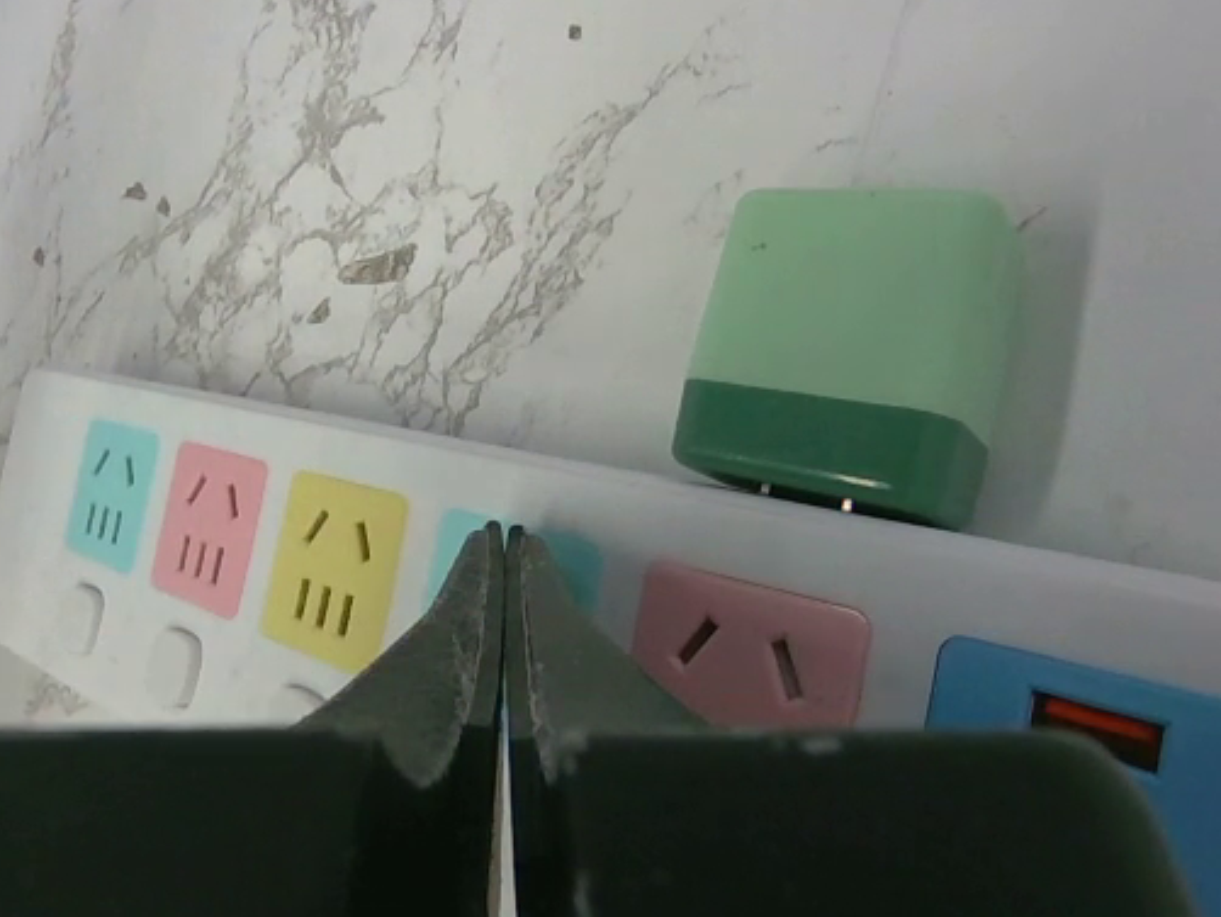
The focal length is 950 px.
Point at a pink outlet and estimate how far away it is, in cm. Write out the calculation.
Pixel: (755, 657)
Opposite edges: (635, 627), (858, 685)
Apparent size = √((858 − 635)² + (685 − 627)²) = 230 px
Physical size ≈ 3.2 cm
Depth = focal length × physical size ÷ apparent size = 950 × 3.2 ÷ 230 = 13.2 cm
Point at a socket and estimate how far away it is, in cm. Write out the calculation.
Pixel: (344, 529)
Opposite edges: (316, 657), (355, 481)
Apparent size = √((355 − 316)² + (657 − 481)²) = 180 px
Physical size ≈ 3.4 cm
Depth = focal length × physical size ÷ apparent size = 950 × 3.4 ÷ 180 = 17.9 cm
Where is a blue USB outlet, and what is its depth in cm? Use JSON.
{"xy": [1202, 755], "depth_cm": 9.8}
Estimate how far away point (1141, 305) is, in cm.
13.4
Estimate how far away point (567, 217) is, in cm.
20.0
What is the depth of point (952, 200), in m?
0.13
